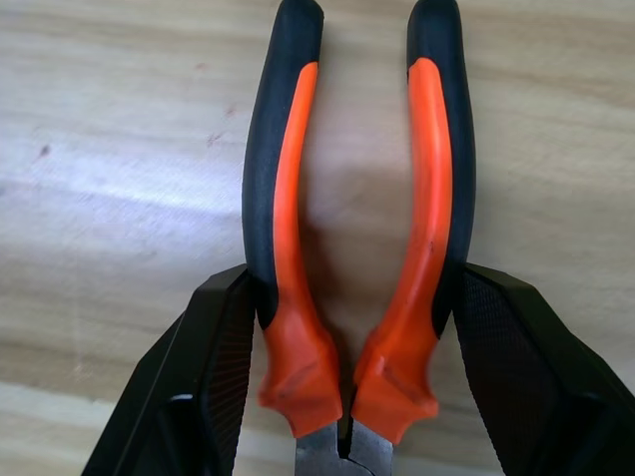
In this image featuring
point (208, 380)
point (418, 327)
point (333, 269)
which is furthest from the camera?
point (333, 269)

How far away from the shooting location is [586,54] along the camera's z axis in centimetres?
10.9

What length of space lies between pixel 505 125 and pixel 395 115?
1.18 inches

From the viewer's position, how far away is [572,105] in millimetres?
108

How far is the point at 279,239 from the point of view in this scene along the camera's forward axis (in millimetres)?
88

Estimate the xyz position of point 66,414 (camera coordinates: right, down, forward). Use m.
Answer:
(-0.075, 0.053, 0.115)

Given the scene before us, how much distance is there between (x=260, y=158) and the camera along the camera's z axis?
3.49 inches

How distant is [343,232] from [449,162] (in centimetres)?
3.3

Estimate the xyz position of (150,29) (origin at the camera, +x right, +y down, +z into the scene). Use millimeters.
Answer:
(-48, -59, 110)

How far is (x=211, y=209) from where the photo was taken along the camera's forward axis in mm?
111

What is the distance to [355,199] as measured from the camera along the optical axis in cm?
10.7

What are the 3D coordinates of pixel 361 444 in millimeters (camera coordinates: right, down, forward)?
(11, 50, 96)

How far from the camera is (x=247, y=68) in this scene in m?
0.110

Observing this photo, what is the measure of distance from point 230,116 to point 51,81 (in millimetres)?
53

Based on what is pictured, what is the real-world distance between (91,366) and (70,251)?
3.4cm

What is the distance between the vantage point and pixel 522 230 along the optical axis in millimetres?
107

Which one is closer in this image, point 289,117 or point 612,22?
point 289,117

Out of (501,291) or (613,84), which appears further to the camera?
(613,84)

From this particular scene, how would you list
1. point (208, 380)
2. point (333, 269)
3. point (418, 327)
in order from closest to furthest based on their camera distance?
point (208, 380) → point (418, 327) → point (333, 269)

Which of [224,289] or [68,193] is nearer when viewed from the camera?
[224,289]

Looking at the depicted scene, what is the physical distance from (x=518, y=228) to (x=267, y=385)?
7.7cm

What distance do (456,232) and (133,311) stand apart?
3.57 inches

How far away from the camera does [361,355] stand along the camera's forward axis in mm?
95
